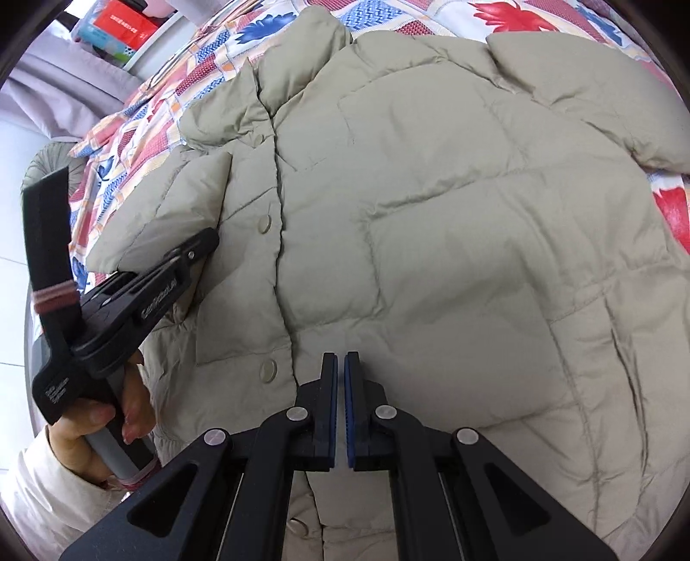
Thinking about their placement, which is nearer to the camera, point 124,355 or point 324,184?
point 124,355

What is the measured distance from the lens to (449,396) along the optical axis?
0.105 meters

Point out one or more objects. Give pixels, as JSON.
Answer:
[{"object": "white sleeve", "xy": [38, 487]}]

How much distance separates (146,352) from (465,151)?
0.310 m

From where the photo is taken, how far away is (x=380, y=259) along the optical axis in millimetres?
137

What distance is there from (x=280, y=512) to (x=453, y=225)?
0.434 feet

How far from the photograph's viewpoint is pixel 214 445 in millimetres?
61

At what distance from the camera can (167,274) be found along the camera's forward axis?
12.7 centimetres

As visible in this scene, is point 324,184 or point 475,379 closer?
point 475,379

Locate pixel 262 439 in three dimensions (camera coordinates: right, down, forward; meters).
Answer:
(-0.021, 0.040, 0.065)

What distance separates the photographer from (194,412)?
161 mm

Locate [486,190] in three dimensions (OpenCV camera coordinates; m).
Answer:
(0.075, -0.054, 0.113)

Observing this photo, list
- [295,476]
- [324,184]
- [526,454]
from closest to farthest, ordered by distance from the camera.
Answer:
[526,454], [295,476], [324,184]

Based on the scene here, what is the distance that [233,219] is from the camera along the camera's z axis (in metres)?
0.202

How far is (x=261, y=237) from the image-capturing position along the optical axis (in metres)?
0.178

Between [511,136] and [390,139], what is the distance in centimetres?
7.7

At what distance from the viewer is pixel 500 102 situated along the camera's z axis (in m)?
0.113

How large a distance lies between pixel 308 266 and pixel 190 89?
45.8 centimetres
